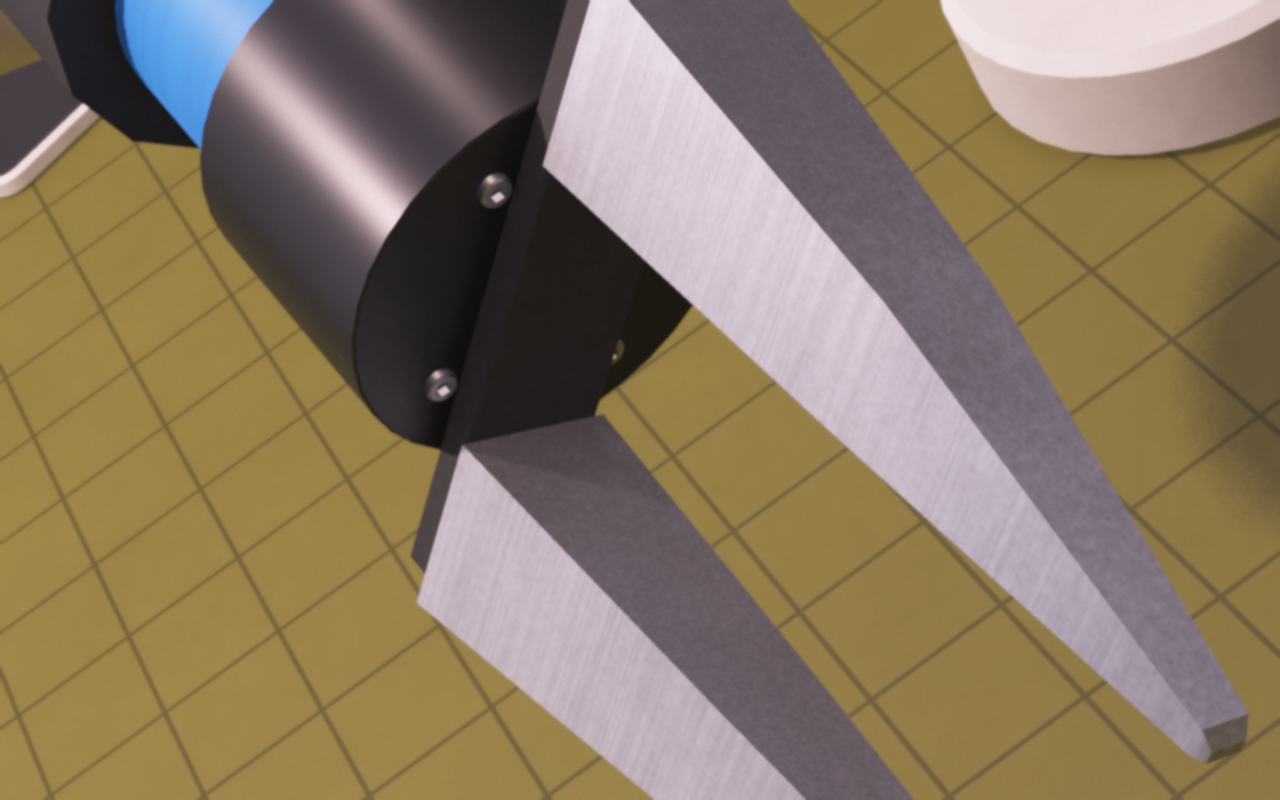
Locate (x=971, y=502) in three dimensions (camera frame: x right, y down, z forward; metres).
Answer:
(0.039, 0.012, 0.341)

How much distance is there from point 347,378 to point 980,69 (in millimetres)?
363

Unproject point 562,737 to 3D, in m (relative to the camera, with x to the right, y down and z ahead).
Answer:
(-0.018, 0.079, 0.675)

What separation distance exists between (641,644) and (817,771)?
3.1 centimetres

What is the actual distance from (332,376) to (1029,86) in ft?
0.714

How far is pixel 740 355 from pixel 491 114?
35.4 centimetres

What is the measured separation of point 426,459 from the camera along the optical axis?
767 mm

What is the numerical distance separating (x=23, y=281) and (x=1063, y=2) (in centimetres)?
36.7

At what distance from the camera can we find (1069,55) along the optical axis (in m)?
0.704

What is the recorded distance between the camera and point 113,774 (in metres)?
0.738

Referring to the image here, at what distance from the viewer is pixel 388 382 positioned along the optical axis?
0.407 metres

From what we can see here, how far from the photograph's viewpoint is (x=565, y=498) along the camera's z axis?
41.2cm

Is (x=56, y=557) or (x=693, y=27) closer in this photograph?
(x=693, y=27)

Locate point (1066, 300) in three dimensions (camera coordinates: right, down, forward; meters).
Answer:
(0.103, -0.024, 0.698)

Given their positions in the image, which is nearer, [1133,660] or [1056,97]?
[1133,660]

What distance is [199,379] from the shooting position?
838 millimetres

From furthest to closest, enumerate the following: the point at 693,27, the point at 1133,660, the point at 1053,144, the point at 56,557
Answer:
the point at 56,557, the point at 1053,144, the point at 693,27, the point at 1133,660

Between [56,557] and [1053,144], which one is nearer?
[1053,144]

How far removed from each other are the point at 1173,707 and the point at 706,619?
0.091m

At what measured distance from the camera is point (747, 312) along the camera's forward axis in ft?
1.191

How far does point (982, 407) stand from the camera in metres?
0.340

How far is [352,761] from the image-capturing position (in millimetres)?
701

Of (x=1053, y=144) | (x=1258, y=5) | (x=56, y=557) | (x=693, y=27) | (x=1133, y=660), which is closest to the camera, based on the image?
(x=1133, y=660)
